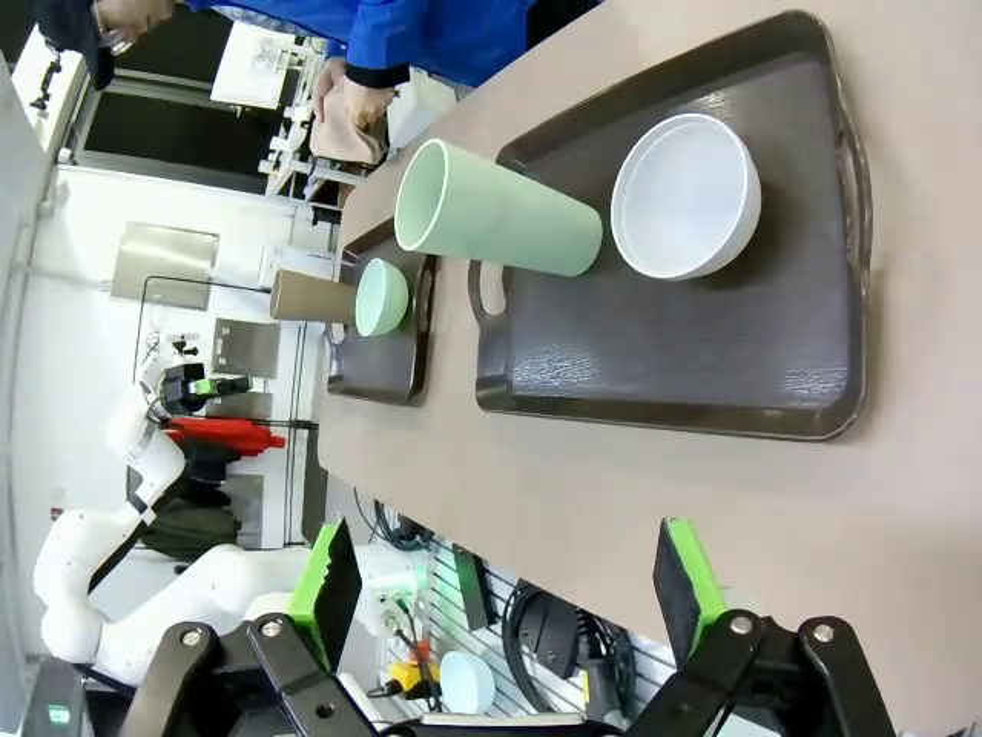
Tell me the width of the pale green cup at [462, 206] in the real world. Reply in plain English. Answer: The pale green cup at [462, 206]: about 0.073 m.
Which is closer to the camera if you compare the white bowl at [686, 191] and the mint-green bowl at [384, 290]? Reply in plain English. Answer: The white bowl, I think.
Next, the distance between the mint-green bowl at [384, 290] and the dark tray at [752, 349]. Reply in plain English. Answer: I'd say 0.518 m.
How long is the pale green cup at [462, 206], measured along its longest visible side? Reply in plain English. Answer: That's around 0.170 m.
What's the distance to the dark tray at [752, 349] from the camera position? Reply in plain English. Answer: Close to 0.338 m.
